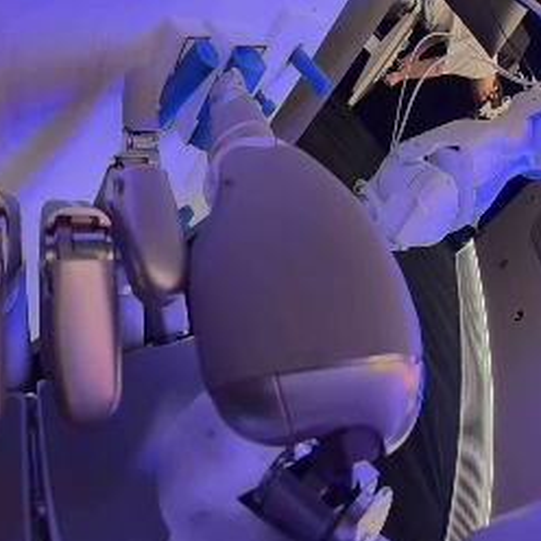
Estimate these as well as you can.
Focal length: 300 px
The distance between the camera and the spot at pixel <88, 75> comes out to 9.2 centimetres.
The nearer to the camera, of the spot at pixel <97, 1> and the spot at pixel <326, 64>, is the spot at pixel <97, 1>.
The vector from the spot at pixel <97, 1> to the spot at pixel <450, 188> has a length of 40.9 centimetres.
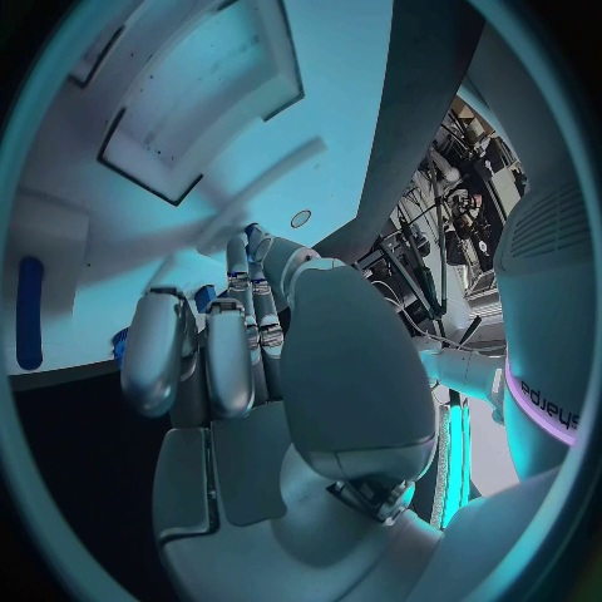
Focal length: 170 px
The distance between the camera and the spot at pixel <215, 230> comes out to 11.2 centimetres.
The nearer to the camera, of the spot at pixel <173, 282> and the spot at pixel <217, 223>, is the spot at pixel <217, 223>.
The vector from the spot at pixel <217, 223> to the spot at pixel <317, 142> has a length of 8.5 centimetres.
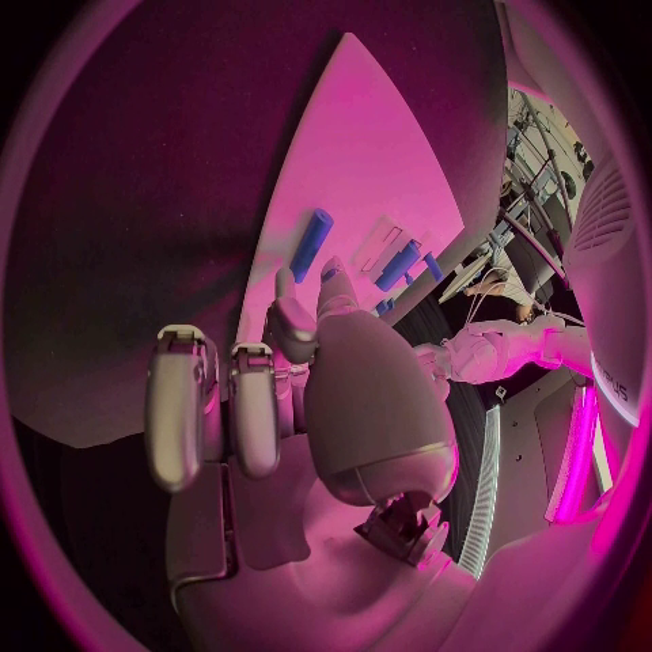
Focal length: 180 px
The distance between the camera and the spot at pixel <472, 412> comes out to 168.8 centimetres.
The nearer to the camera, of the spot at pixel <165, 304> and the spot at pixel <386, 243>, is the spot at pixel <165, 304>.
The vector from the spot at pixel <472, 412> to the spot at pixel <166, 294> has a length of 267.5 centimetres.
